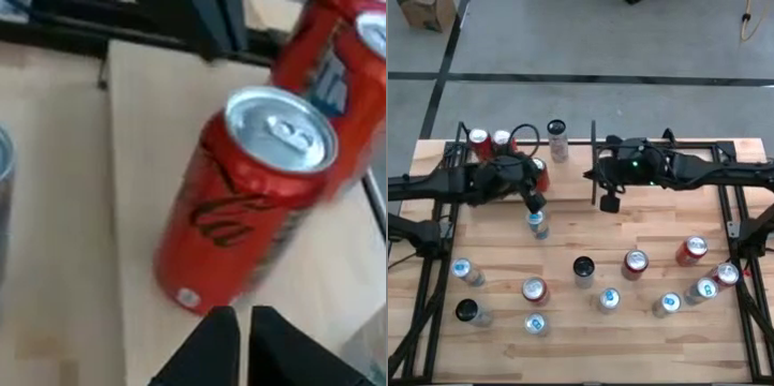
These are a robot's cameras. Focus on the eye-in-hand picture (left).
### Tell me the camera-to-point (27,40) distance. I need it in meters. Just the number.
0.515

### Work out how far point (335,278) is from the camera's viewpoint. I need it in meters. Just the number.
0.378

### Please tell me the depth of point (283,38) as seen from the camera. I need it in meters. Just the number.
0.611

